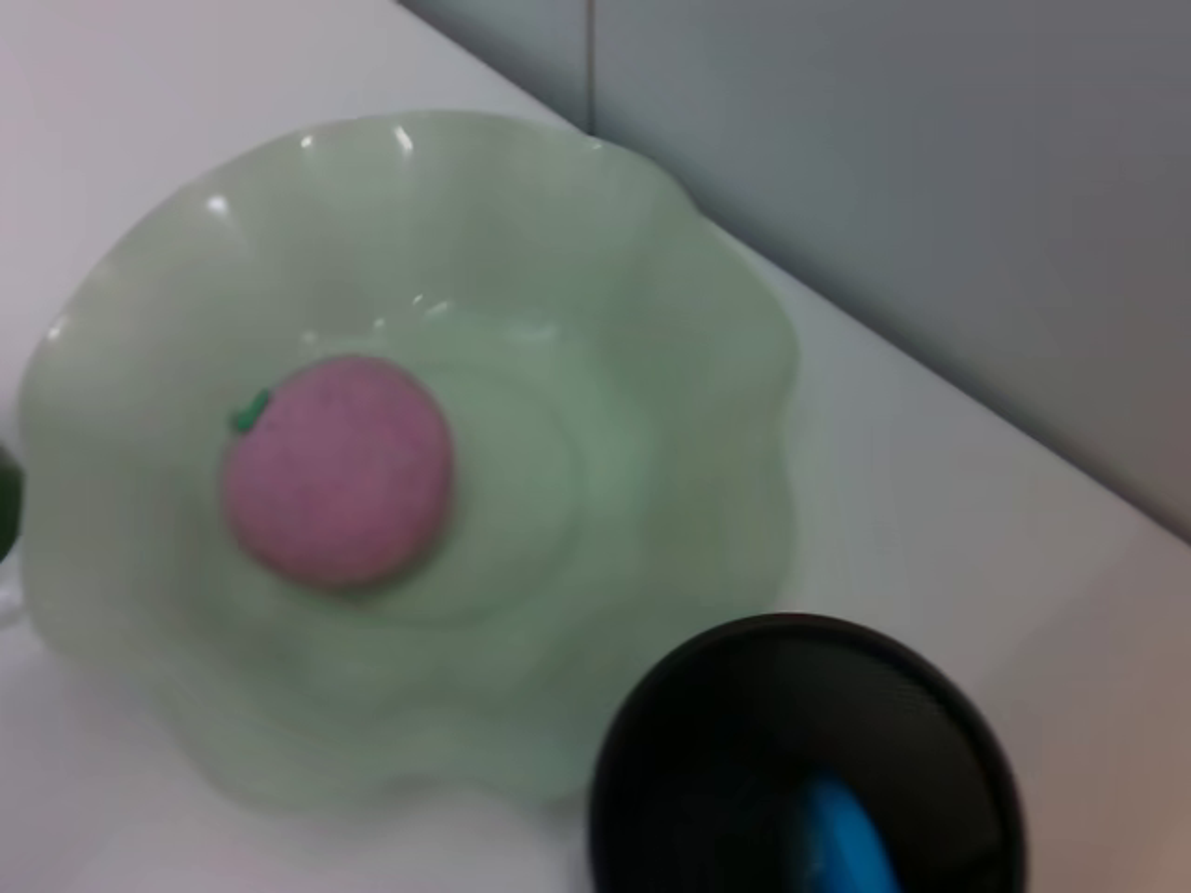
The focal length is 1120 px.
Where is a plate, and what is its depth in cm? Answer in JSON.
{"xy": [706, 337], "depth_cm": 33.9}
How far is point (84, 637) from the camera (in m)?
0.283
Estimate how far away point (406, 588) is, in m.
0.340
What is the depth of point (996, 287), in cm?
34.7
